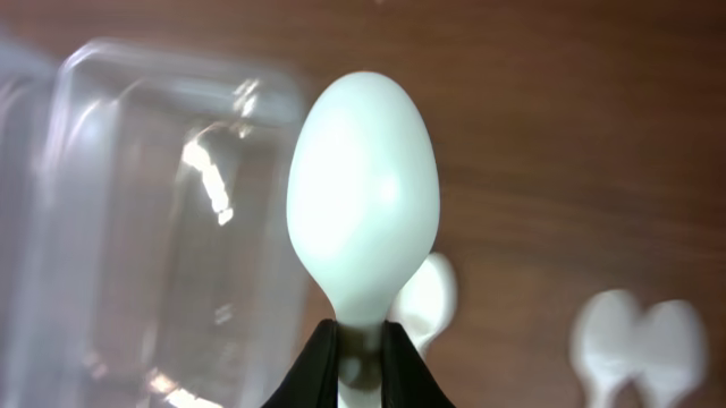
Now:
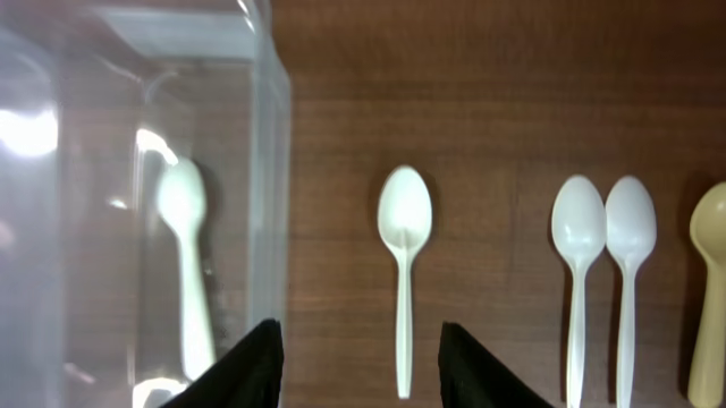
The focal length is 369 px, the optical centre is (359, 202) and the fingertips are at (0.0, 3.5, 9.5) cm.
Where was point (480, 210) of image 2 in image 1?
[502, 306]
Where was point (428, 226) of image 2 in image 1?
[440, 317]
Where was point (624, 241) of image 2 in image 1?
[658, 371]
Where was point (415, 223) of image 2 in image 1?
[431, 313]
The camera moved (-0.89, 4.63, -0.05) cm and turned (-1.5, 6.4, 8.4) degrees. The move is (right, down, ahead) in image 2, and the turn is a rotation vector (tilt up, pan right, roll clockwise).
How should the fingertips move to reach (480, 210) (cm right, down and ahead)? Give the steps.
In image 1: (502, 306)
Lens distortion: small
Corrected for the turn = (502, 306) rotated by (1.5, -6.4, -8.4) degrees = (468, 274)
Shift in y = 274 − 210 = 64 px
Pixels from centre = 274 − 202 = 72 px
Depth = (focal length × move down − pixels from centre × move ahead) ÷ shift = (369 × 4.63 − 72 × (-0.05)) ÷ 64 = (1708.47 − (-3.6)) ÷ 64 = 1712.07 ÷ 64 = 26.8 cm
Right of the camera = (x − centre x) × depth ÷ focal length = (480 − 359) × 26.8 ÷ 369 = 8.8 cm
Down from the camera = (y − centre y) × depth ÷ focal length = (210 − 202) × 26.8 ÷ 369 = 0.6 cm
Offset = (right, down, depth) − fingertips = (8.8, 0.6, 26.8) − (0.0, 3.5, 9.5) = (8.8, -2.9, 17.3) cm
If I closed now, would that point be between the fingertips? no
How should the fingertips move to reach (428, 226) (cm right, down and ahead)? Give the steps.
In image 1: (440, 317)
Lens distortion: small
Corrected for the turn = (440, 317) rotated by (1.5, -6.4, -8.4) degrees = (412, 295)
Shift in y = 295 − 226 = 69 px
Pixels from centre = 295 − 202 = 93 px
Depth = (focal length × move down − pixels from centre × move ahead) ÷ shift = (369 × 4.63 − 93 × (-0.05)) ÷ 69 = (1708.47 − (-4.65)) ÷ 69 = 1713.12 ÷ 69 = 24.8 cm
Right of the camera = (x − centre x) × depth ÷ focal length = (428 − 359) × 24.8 ÷ 369 = 4.6 cm
Down from the camera = (y − centre y) × depth ÷ focal length = (226 − 202) × 24.8 ÷ 369 = 1.6 cm
Offset = (right, down, depth) − fingertips = (4.6, 1.6, 24.8) − (0.0, 3.5, 9.5) = (4.6, -1.9, 15.3) cm
If I closed now, would that point be between the fingertips? no
